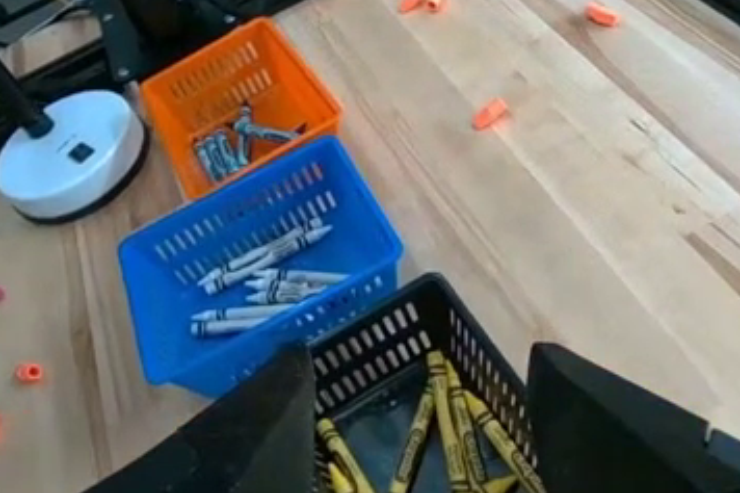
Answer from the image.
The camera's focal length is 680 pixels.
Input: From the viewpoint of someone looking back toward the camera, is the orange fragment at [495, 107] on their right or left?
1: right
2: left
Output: 2
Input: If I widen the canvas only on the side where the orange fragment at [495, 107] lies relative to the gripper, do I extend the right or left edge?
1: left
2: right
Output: 2
